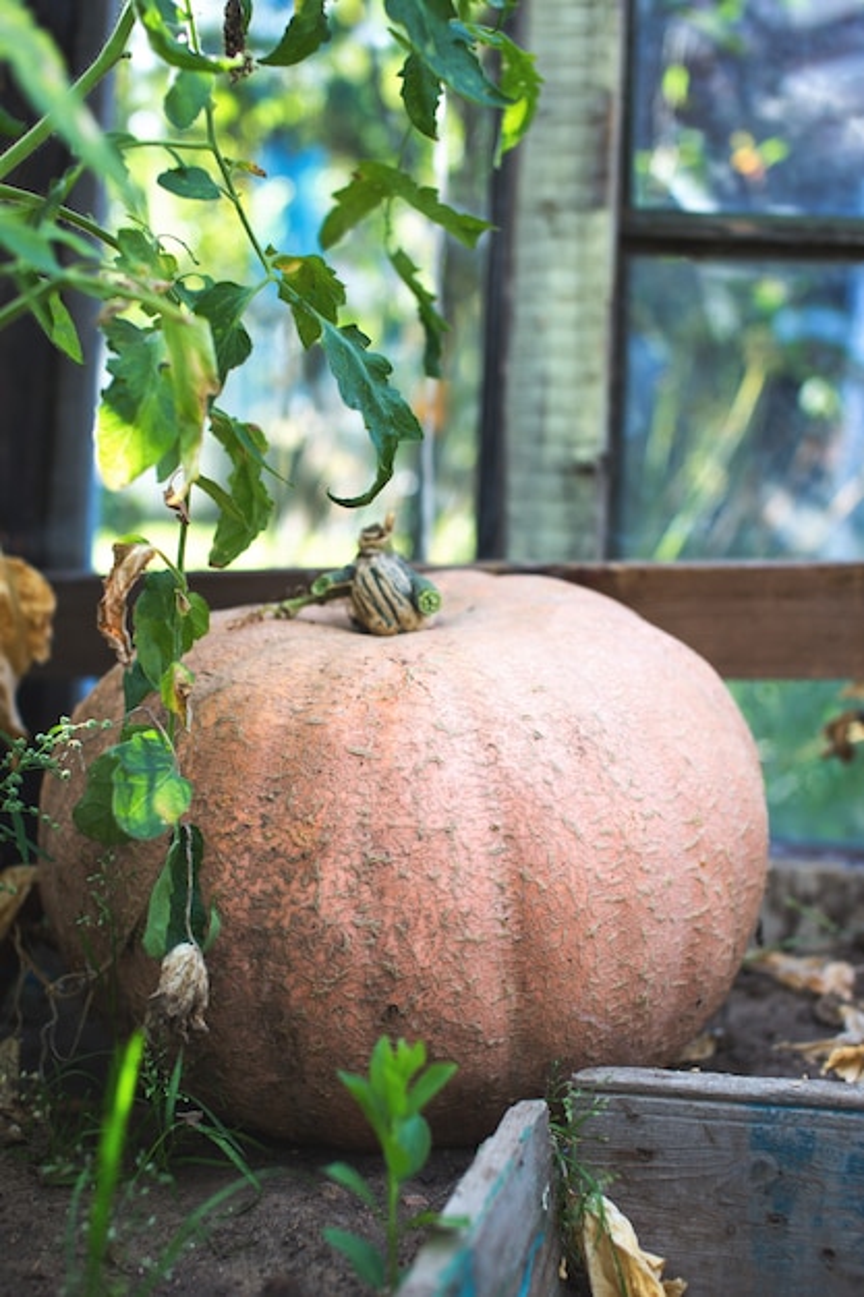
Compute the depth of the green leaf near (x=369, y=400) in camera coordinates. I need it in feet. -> 3.9 feet
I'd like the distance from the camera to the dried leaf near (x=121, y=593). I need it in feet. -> 4.1 feet
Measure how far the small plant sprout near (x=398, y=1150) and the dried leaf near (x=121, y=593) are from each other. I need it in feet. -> 1.3 feet
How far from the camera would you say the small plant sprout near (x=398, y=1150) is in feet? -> 3.2 feet
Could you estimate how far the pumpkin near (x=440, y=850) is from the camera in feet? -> 4.1 feet
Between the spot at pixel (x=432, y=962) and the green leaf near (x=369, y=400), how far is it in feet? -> 1.1 feet
